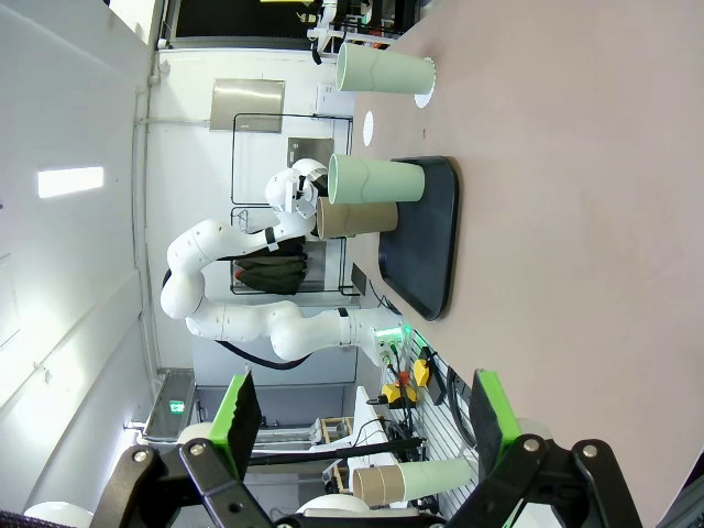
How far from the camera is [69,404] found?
2186mm

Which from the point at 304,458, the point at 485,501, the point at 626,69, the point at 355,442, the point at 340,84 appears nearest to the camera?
the point at 485,501

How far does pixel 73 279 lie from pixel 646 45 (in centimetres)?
317.0

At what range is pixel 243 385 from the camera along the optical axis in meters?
0.132

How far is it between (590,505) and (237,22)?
16.265ft

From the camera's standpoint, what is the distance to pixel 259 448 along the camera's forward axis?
358.1 centimetres

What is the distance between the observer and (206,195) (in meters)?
4.135

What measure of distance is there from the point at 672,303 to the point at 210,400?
5.317 m

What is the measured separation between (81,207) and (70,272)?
1.675 feet

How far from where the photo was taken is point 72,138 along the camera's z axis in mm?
2193

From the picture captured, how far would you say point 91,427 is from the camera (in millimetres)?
2543

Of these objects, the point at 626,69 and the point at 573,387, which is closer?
the point at 626,69

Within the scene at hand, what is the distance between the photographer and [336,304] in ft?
15.153

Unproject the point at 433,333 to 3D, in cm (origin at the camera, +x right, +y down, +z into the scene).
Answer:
(13.2, 9.2, 64.7)

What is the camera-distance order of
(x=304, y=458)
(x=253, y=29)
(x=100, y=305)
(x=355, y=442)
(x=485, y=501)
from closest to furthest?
(x=485, y=501) → (x=304, y=458) → (x=355, y=442) → (x=100, y=305) → (x=253, y=29)

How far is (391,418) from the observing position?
1168 mm

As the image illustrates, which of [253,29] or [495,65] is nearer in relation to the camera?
[495,65]

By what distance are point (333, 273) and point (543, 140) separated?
443.8 centimetres

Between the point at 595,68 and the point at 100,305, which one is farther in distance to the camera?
the point at 100,305

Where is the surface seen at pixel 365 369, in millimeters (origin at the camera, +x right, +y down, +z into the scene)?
(127, 1019, 4381)

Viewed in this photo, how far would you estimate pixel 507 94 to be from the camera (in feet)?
1.379

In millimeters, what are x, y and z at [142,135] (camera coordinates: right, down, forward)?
(-2272, -1525, 3658)

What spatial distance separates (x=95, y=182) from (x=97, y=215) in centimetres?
28.2
